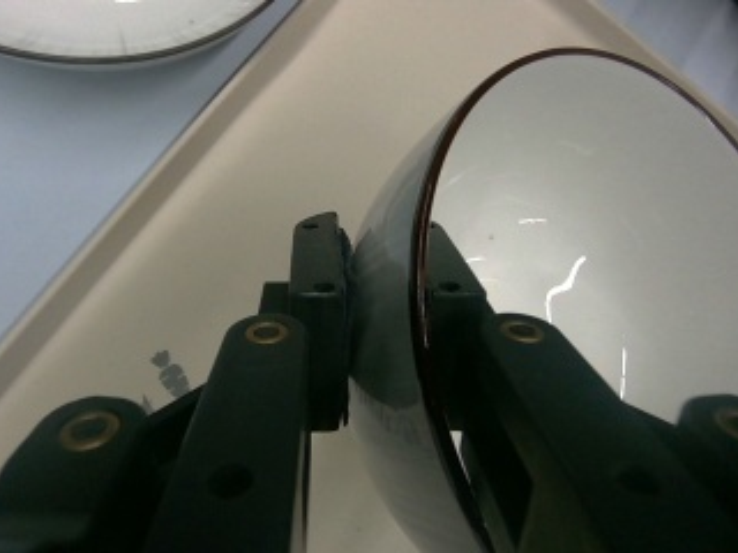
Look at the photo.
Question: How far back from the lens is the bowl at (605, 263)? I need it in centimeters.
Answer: About 17.4cm.

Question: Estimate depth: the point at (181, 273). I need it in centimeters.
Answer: About 17.5cm.

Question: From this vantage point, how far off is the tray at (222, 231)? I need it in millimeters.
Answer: About 183mm.

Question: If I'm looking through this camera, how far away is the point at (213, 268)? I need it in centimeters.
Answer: About 18.0cm.

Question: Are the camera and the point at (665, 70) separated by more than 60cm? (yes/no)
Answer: No.

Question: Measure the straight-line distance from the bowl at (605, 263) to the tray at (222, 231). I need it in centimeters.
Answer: About 13.5cm.

